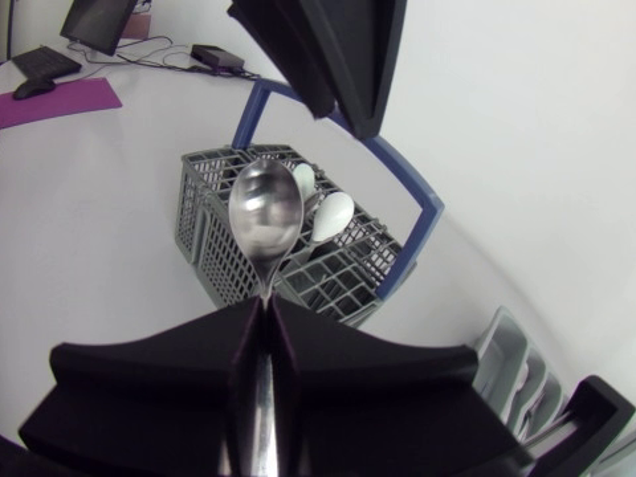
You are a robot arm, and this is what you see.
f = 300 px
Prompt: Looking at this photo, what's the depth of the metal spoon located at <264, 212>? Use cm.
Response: 10.3 cm.

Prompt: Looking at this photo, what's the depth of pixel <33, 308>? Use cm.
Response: 19.4 cm.

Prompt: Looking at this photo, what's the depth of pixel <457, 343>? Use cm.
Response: 41.1 cm.

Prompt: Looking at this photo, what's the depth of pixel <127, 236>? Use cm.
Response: 31.2 cm.

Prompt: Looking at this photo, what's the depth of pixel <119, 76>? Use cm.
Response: 64.5 cm.

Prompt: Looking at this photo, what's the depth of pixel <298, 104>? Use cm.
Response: 93.2 cm.

